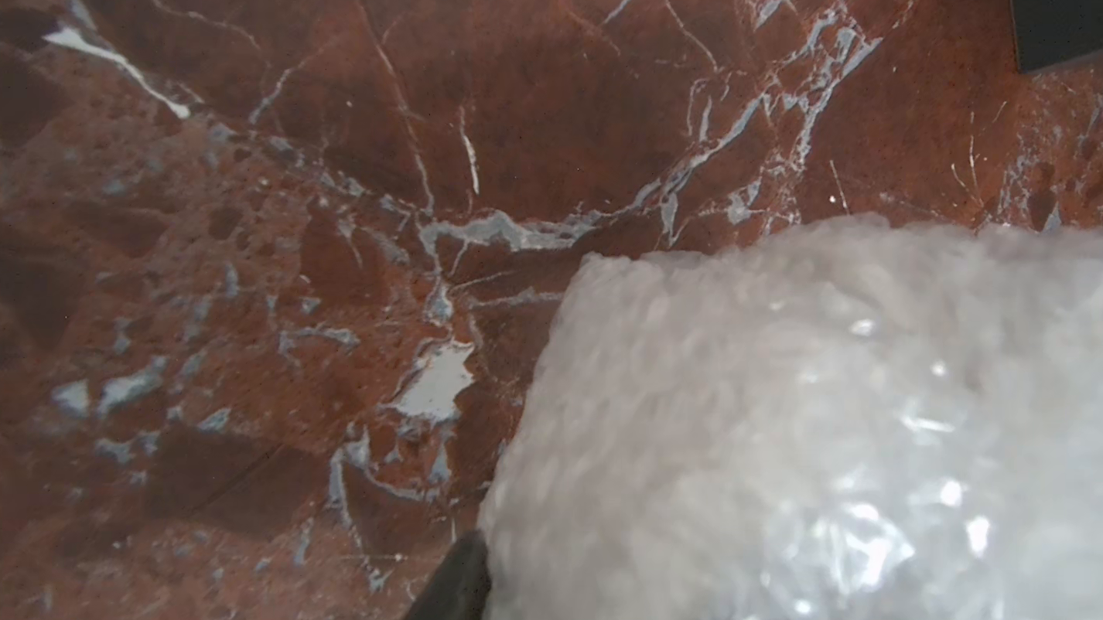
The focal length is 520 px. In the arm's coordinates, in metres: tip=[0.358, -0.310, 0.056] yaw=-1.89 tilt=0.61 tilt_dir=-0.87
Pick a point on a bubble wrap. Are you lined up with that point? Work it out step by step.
Bubble wrap: pixel (1011, 472)
Spot straight below the gripper: (536, 474)
Gap right in the picture ≈ 0.031 m
Gap up in the picture ≈ 0.026 m
Picture right, in the arm's axes = (cos(yaw), sin(yaw)) = (cos(-1.89), sin(-1.89)) = (-0.314, -0.949)
Picture up, in the arm's axes = (-sin(yaw), cos(yaw)) = (0.949, -0.314)
Move = gap right × picture right + gap up × picture up = 0.031 × (-0.314, -0.949) + 0.026 × (0.949, -0.314) = (0.015, -0.038) m
Target = tip + move = (0.358, -0.310) + (0.015, -0.038) = (0.373, -0.348) m
Length of the move = √(0.015² + (-0.038)²) = 0.041 m
Lined up (within 0.02 m)? 0.041 ≥ 0.02, so no
